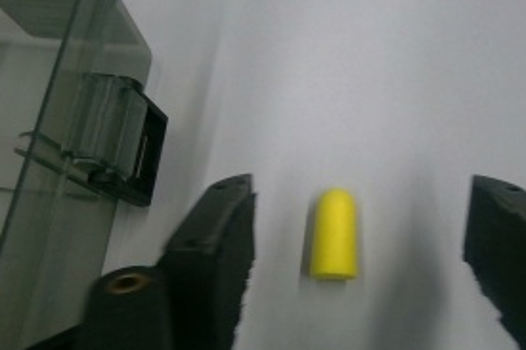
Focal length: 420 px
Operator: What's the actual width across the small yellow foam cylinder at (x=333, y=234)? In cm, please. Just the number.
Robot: 1
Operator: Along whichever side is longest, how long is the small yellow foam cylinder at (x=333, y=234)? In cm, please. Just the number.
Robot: 2
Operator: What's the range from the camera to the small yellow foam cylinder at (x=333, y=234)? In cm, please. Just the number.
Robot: 11
